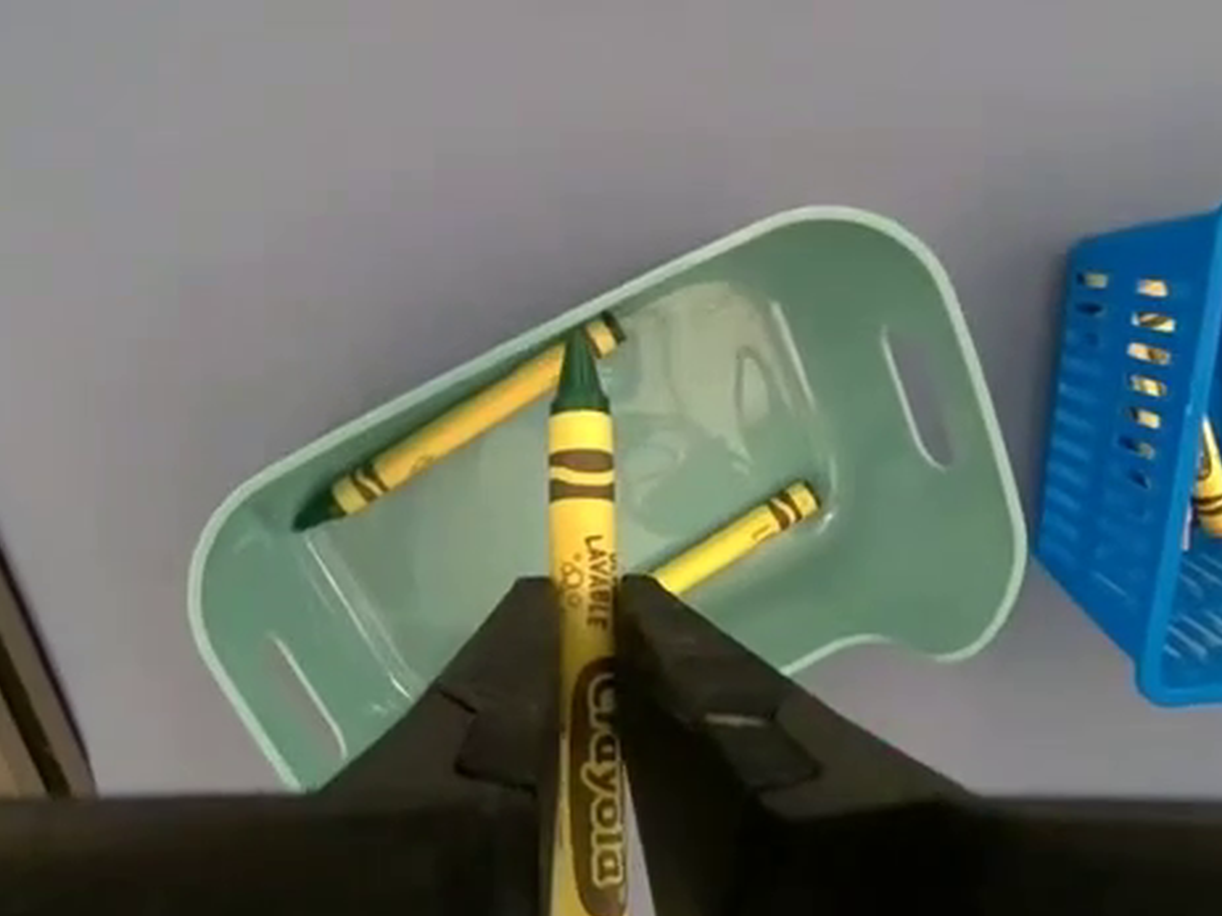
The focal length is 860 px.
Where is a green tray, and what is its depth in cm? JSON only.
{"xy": [766, 394], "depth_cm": 22.0}
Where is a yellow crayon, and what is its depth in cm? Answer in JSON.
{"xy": [790, 505], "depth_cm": 22.2}
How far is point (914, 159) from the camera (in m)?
0.208
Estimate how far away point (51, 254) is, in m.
0.197
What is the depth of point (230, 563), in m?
0.169
